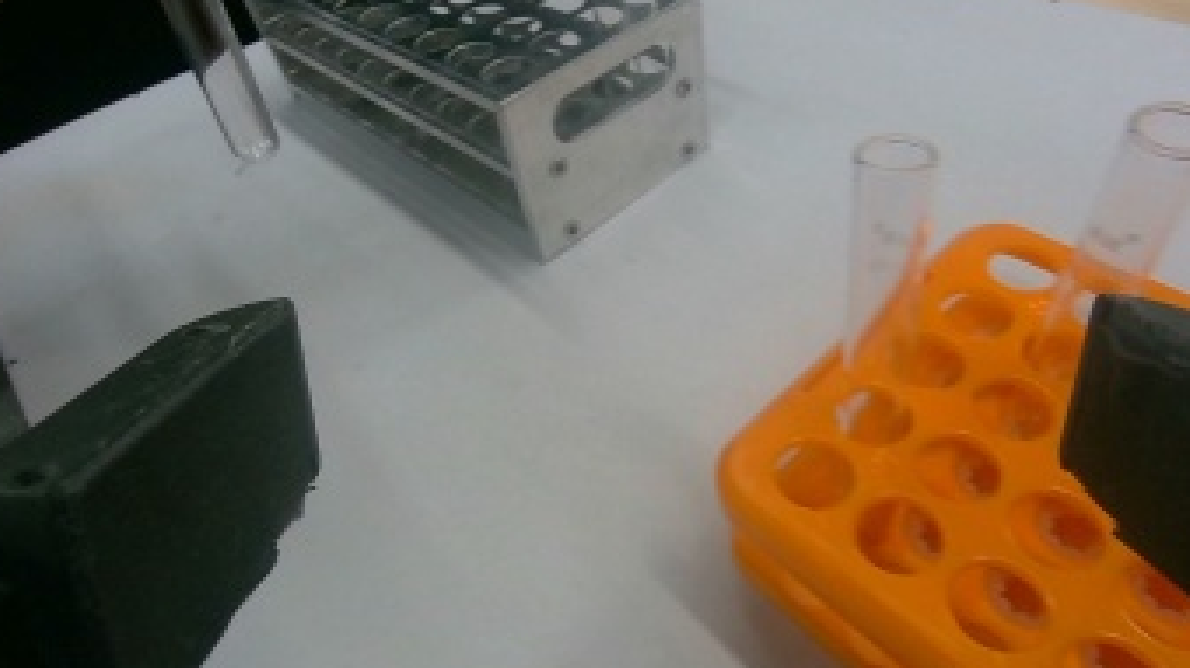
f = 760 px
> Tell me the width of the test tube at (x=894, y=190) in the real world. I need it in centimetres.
around 1.4 centimetres
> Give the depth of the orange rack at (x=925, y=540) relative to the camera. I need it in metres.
around 0.163 metres
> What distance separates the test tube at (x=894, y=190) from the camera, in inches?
around 5.5 inches
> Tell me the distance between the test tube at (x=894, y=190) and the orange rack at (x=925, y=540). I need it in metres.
around 0.076 metres
